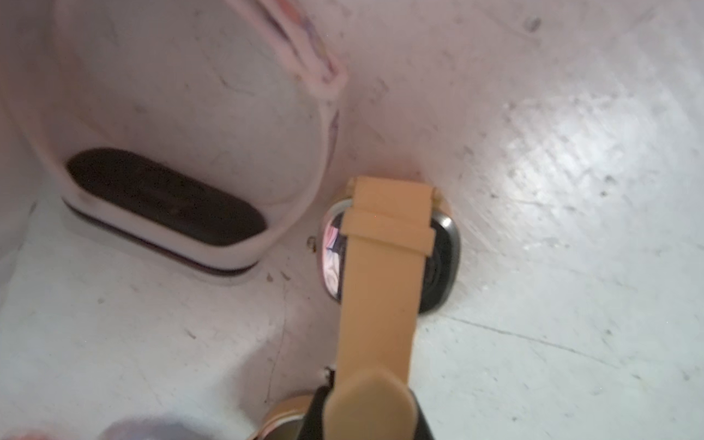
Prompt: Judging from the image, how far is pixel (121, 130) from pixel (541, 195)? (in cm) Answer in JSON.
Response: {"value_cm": 9.8}

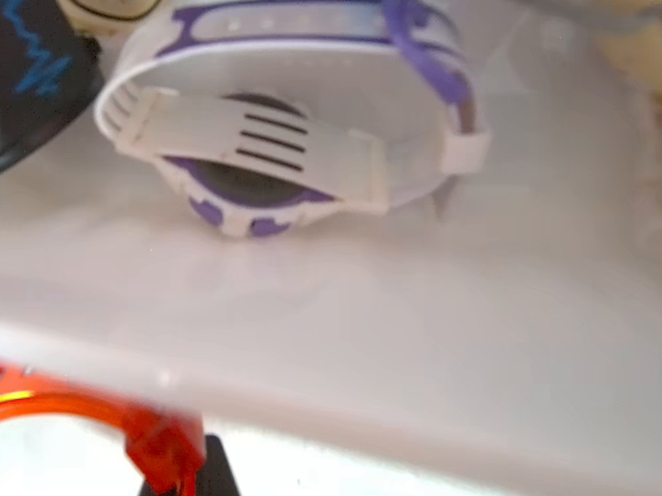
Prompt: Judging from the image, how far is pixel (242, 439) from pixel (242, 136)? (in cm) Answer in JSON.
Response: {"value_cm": 8.7}

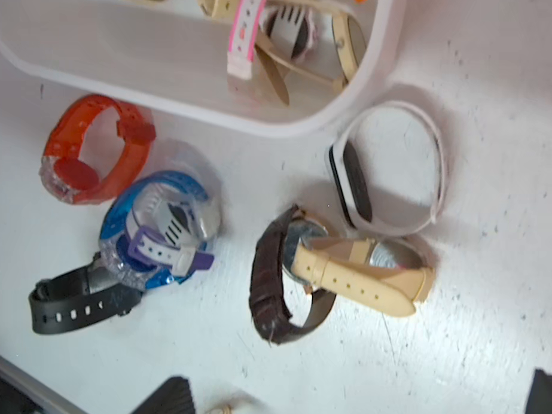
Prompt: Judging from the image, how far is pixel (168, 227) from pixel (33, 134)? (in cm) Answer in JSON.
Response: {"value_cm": 17.7}

